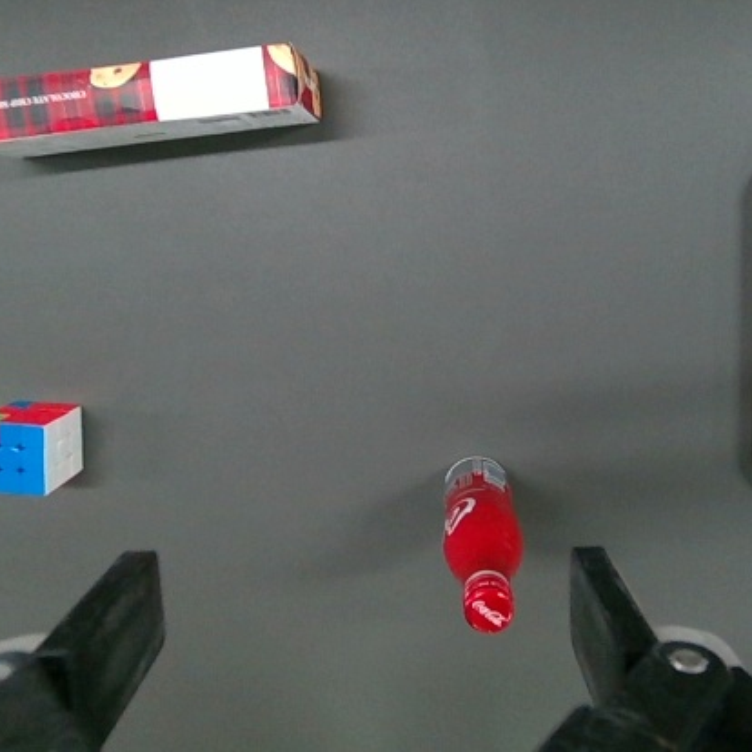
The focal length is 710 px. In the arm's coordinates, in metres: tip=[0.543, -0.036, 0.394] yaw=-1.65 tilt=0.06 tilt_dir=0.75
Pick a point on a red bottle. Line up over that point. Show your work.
Red bottle: pixel (482, 529)
Going straight down, the gripper lands at: (417, 331)
Error right in the image ≈ 0.044 m
Error up in the image ≈ -0.111 m
Image right, in the arm's axes = (cos(yaw), sin(yaw)) = (cos(-1.65), sin(-1.65)) = (-0.079, -0.997)
Image up, in the arm's axes = (-sin(yaw), cos(yaw)) = (0.997, -0.079)
Move = error right · image right + error up · image up = 0.044 · (-0.079, -0.997) + (-0.111) · (0.997, -0.079) = (-0.114, -0.035) m
New position = tip + move = (0.543, -0.036) + (-0.114, -0.035) = (0.429, -0.071) m
Length of the move = √((-0.114)² + (-0.035)²) = 0.119 m
Lined up before the move (within 0.02 m)? 0.119 ≥ 0.02, so no
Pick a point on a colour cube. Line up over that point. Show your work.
Colour cube: pixel (26, 444)
Going straight down, the gripper lands at: (417, 331)
Error right in the image ≈ -0.286 m
Error up in the image ≈ -0.074 m
Image right, in the arm's axes = (cos(yaw), sin(yaw)) = (cos(-1.65), sin(-1.65)) = (-0.079, -0.997)
Image up, in the arm's axes = (-sin(yaw), cos(yaw)) = (0.997, -0.079)
Move = error right · image right + error up · image up = -0.286 · (-0.079, -0.997) + (-0.074) · (0.997, -0.079) = (-0.051, 0.291) m
New position = tip + move = (0.543, -0.036) + (-0.051, 0.291) = (0.492, 0.255) m
Length of the move = √((-0.051)² + 0.291²) = 0.295 m
Lined up before the move (within 0.02 m)? 0.295 ≥ 0.02, so no
